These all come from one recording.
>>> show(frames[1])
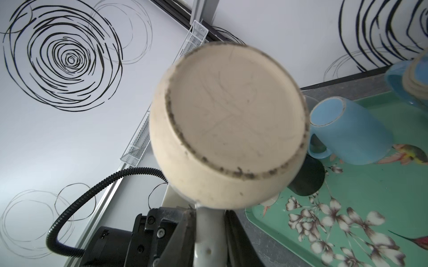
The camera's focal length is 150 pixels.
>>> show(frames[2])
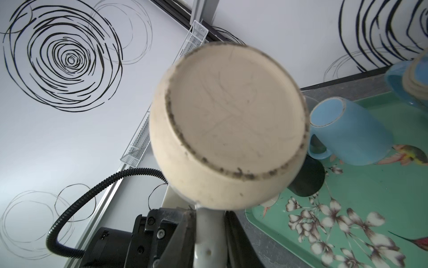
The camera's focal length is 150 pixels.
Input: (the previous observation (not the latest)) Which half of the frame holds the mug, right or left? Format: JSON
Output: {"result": "right"}
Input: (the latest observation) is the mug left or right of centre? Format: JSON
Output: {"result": "right"}
